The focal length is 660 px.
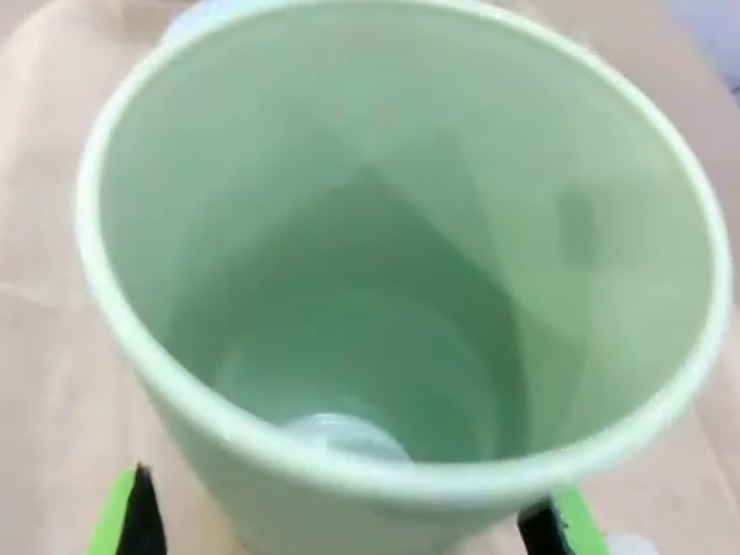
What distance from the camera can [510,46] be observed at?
0.106 meters

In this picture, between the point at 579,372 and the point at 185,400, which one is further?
the point at 579,372

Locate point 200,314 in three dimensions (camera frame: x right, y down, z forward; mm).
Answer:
(-36, 8, 137)

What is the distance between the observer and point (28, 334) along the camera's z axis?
0.757ft

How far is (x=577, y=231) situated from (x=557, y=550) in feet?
0.191

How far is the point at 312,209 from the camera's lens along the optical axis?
0.135 m

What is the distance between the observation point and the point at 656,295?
95mm

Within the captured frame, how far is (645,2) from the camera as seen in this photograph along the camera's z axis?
1.570ft

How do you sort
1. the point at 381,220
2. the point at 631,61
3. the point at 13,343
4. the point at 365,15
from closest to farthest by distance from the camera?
the point at 365,15
the point at 381,220
the point at 13,343
the point at 631,61

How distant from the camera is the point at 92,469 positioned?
209 mm

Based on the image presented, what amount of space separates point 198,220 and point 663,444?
21.0 centimetres

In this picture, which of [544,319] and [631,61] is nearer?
[544,319]

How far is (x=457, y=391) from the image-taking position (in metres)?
0.158

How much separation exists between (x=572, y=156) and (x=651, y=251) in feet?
0.074

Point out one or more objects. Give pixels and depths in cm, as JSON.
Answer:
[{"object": "green cup", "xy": [403, 277], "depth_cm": 14.8}]

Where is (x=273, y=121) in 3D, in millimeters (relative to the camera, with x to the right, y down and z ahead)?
(-18, -28, 118)

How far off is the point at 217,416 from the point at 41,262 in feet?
0.732

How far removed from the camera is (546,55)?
10.4 centimetres
